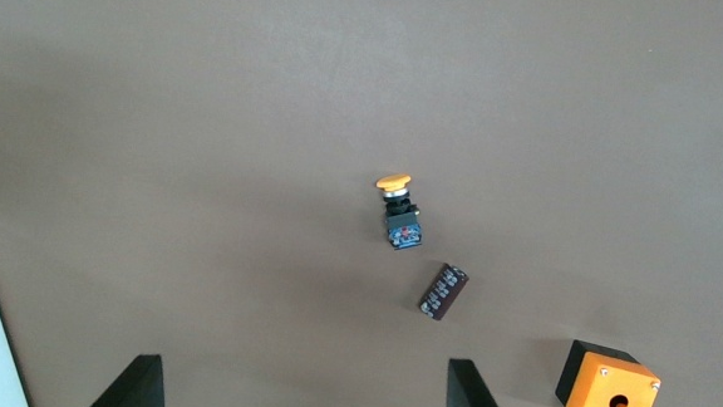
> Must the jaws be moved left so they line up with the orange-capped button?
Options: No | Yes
No
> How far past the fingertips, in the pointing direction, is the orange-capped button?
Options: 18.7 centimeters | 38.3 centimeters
38.3 centimeters
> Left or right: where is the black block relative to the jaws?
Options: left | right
right
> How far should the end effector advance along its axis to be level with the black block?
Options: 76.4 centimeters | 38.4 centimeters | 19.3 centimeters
38.4 centimeters
